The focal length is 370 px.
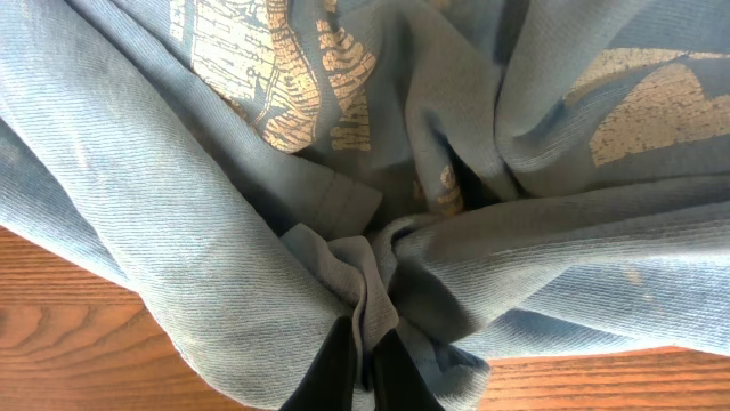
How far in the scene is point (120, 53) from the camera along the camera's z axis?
0.341ft

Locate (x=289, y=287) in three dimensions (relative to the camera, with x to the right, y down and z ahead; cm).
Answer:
(-2.2, 2.3, 10.7)

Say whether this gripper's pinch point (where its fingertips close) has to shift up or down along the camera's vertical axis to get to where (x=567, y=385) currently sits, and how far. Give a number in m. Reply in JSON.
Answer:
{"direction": "down", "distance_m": 0.038}

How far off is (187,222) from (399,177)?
0.062 m

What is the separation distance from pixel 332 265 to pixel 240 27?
7.0 centimetres

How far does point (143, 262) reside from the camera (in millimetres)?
108

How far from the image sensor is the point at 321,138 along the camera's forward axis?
0.109m

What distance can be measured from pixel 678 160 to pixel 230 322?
126 millimetres

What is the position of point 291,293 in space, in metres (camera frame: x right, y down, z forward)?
(-0.022, 0.025, 0.107)

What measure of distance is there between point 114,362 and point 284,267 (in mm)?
163

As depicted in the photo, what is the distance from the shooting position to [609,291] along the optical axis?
0.096 meters

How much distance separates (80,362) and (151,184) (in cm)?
17.6

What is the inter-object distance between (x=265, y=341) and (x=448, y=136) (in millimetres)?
79

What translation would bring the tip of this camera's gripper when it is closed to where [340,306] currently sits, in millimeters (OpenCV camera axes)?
(-6, -5, 13)

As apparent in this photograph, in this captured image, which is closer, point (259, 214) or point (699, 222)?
point (699, 222)

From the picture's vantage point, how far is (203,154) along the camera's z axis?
0.348 feet

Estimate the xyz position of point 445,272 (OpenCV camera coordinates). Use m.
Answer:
(0.022, 0.018, 0.103)

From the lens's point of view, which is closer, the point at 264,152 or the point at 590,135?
the point at 590,135

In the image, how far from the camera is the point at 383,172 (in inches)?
4.34

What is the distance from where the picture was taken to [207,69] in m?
0.104

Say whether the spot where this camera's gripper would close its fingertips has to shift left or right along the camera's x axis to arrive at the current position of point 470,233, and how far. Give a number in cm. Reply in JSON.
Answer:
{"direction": "right", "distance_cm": 2.9}

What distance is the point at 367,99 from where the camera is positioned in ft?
0.332

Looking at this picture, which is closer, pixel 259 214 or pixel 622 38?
pixel 622 38

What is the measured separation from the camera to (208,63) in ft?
0.338

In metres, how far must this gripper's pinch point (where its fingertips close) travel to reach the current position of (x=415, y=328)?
0.026
